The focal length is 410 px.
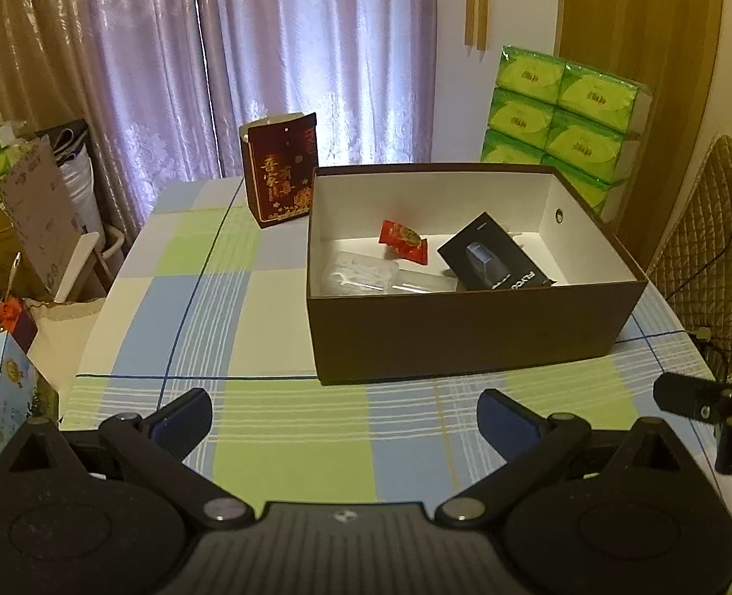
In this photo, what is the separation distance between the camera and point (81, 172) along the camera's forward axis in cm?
116.7

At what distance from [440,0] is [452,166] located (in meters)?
1.030

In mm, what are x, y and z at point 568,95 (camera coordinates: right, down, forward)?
(329, -321, 539)

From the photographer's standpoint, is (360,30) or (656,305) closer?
(656,305)

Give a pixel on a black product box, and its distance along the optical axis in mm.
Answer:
(499, 264), 439 mm

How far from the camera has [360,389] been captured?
404 millimetres

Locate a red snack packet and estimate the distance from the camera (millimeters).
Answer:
(403, 239), 526 millimeters

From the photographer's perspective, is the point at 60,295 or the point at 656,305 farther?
the point at 60,295

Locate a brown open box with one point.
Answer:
[463,332]

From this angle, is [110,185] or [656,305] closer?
[656,305]

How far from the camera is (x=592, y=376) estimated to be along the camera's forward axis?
40.6 cm

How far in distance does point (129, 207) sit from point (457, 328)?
161.3cm

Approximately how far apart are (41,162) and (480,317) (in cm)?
130.3

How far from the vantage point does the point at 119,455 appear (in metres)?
0.072

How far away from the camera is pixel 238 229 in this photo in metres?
0.603

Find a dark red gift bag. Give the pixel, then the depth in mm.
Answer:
(280, 171), 543 mm

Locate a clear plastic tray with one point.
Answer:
(356, 275)

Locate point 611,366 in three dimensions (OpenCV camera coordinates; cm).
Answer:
(28.9, 8.1, 41.3)

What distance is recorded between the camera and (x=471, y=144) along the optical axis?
113.1cm

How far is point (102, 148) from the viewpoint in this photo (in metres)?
1.279

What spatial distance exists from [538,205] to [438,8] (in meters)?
1.047

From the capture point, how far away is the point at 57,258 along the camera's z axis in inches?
39.16
